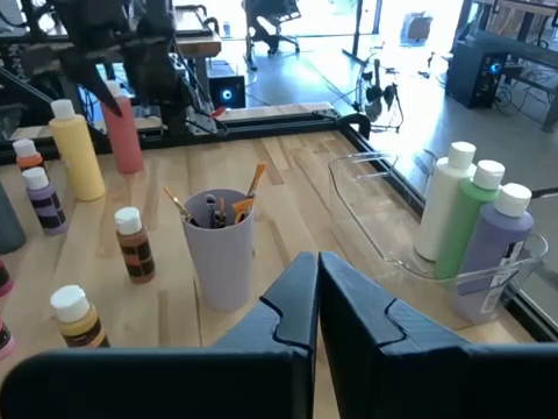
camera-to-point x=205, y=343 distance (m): 0.41
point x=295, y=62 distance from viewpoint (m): 4.24
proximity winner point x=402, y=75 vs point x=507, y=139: point x=507, y=139
